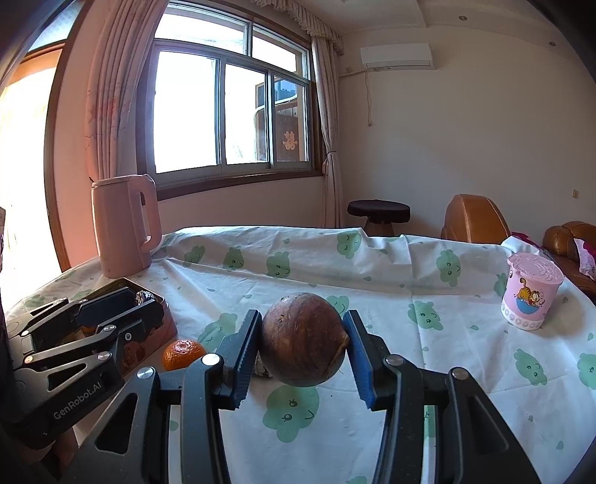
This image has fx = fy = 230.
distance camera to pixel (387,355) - 0.3 feet
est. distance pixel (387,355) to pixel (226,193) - 5.0 feet
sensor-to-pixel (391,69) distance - 5.6 feet
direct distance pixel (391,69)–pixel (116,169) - 8.6 feet
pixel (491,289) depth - 0.9 feet
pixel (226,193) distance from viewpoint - 4.7 feet
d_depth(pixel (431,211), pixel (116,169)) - 4.3 feet
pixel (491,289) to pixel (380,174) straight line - 7.4 feet
